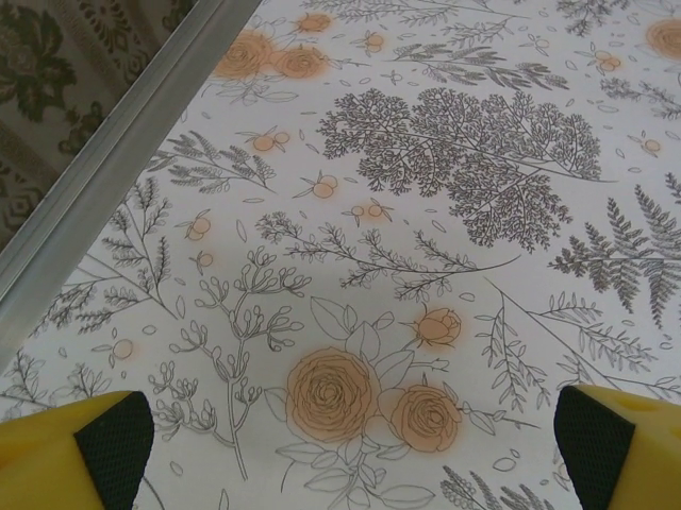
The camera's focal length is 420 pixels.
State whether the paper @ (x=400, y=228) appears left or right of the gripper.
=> right
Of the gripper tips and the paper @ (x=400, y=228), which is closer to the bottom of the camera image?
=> the gripper tips
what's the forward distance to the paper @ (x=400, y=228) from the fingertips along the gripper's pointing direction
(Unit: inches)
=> 5.0
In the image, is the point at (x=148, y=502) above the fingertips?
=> no
